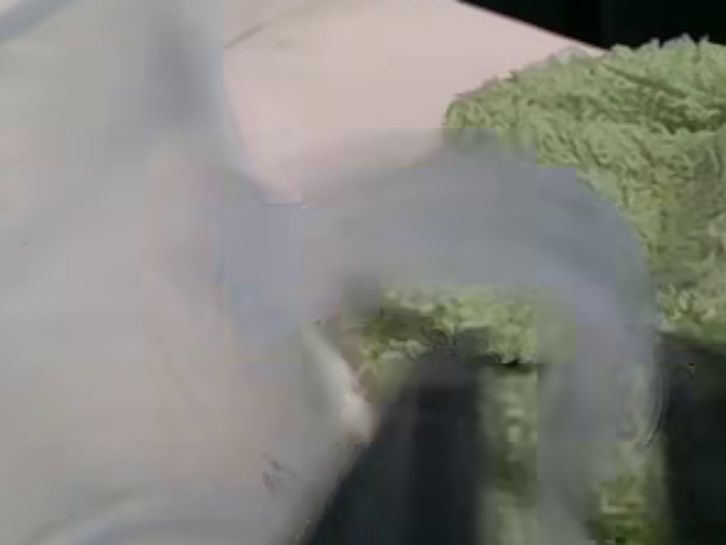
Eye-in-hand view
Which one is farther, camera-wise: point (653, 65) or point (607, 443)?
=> point (653, 65)
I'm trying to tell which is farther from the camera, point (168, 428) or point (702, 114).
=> point (168, 428)
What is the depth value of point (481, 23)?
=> around 28.4 centimetres
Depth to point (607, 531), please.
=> around 9.1 centimetres
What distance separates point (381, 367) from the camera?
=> around 12.1 centimetres
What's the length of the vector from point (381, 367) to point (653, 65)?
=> around 7.5 centimetres
